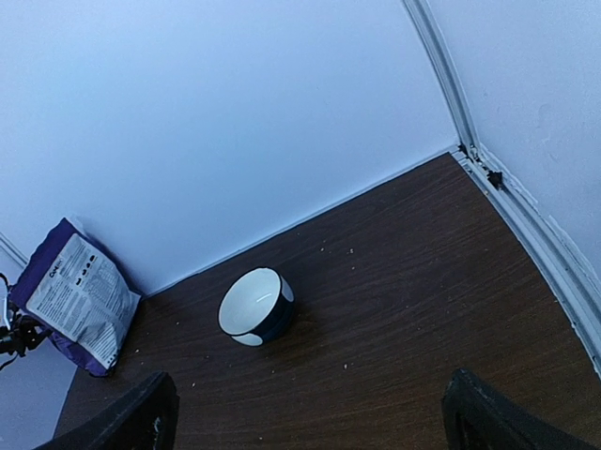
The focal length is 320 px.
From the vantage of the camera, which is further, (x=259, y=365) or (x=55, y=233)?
(x=55, y=233)

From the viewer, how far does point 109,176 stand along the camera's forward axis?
58.5cm

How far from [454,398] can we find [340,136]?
19.82 inches

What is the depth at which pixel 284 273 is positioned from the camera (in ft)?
1.754

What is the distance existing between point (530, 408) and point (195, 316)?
56.5cm

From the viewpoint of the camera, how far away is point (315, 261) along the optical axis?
1.684ft

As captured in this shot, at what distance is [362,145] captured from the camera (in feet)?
1.811

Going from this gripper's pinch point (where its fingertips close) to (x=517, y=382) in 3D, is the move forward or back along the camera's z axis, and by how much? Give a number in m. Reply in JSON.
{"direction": "forward", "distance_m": 0.131}

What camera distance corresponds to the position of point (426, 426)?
245mm

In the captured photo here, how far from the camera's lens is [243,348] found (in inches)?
17.95

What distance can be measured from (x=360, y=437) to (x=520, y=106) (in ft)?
1.327

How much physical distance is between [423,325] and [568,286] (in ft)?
0.563

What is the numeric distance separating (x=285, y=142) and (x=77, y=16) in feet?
1.541

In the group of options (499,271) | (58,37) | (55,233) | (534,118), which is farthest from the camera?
(55,233)

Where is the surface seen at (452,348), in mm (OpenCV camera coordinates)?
(153, 131, 290)

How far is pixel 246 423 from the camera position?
0.350m

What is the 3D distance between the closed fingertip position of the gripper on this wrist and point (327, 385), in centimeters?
28.2

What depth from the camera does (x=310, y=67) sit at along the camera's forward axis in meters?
0.469

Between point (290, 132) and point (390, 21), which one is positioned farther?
point (290, 132)

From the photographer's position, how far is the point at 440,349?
0.972ft

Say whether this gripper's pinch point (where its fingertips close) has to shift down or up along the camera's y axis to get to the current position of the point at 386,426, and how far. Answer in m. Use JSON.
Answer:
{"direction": "down", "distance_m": 0.149}

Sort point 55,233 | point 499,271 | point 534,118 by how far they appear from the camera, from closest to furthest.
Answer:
point 534,118 < point 499,271 < point 55,233

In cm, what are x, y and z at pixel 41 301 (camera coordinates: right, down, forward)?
(-51.3, 15.3, 45.9)

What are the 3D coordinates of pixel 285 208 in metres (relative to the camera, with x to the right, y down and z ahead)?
(-0.040, -0.028, 0.632)

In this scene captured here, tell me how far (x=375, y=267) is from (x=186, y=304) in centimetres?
42.0

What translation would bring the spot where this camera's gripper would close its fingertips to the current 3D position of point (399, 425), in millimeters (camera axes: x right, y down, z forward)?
(91, 145, 169)

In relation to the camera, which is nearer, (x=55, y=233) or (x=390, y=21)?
(x=390, y=21)
